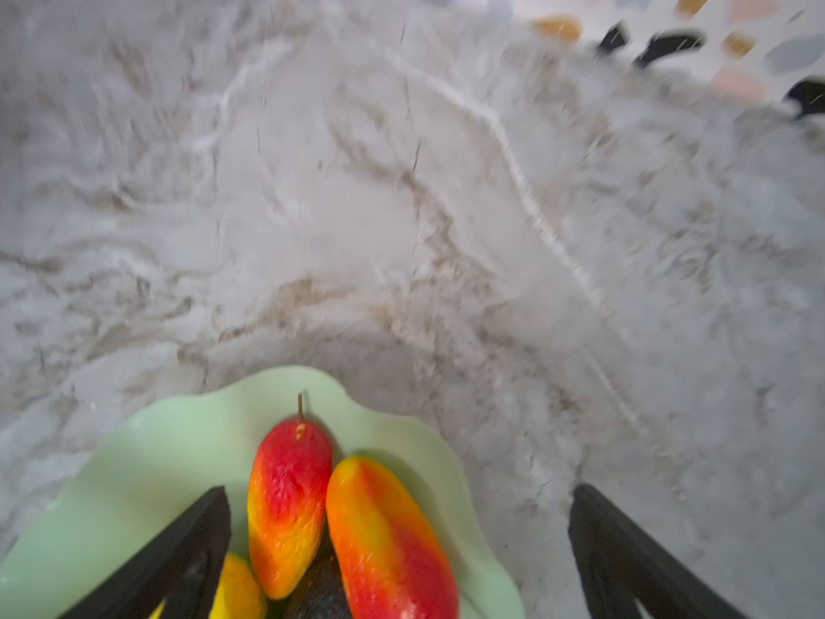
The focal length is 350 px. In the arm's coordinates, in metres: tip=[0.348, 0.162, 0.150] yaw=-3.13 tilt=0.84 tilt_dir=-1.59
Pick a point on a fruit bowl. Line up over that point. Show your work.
Fruit bowl: at (184, 448)
Where the gripper would land: (395, 480)
Gap right in the image ≈ -0.108 m
Gap up in the image ≈ 0.014 m
Image right, in the arm's axes = (cos(yaw), sin(yaw)) = (cos(-3.13), sin(-3.13)) = (-1.000, -0.012)
Image up, in the arm's axes = (-sin(yaw), cos(yaw)) = (0.012, -1.000)
Move = gap right · image right + gap up · image up = -0.108 · (-1.000, -0.012) + 0.014 · (0.012, -1.000) = (0.108, -0.013) m
Target = tip + move = (0.348, 0.162) + (0.108, -0.013) = (0.456, 0.149) m
Length of the move = √(0.108² + (-0.013)²) = 0.109 m
Lined up before moving (within 0.02 m)? 0.109 ≥ 0.02, so no
